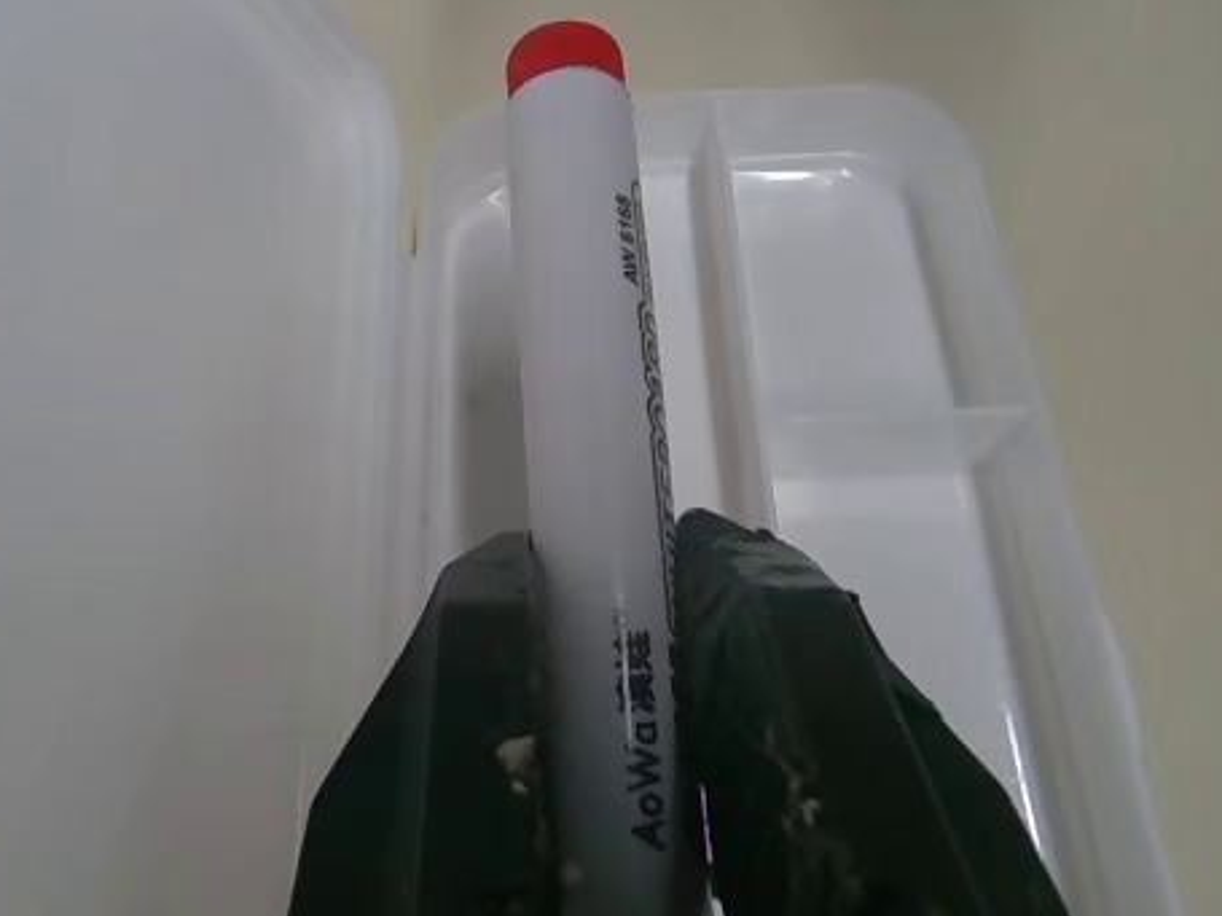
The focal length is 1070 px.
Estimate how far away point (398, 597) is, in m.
0.145
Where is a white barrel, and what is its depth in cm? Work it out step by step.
Pixel: (578, 358)
Edge pixels: (542, 571), (673, 563)
Span in pixels = sqrt((673 - 542)^2 + (571 - 563)^2) = 131 px
Real span ≈ 1.1 cm
Depth = focal length * real span / span in pixels = 1070 * 1.1 / 131 = 9.0 cm
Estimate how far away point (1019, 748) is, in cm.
13.7
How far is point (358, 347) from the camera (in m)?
0.157
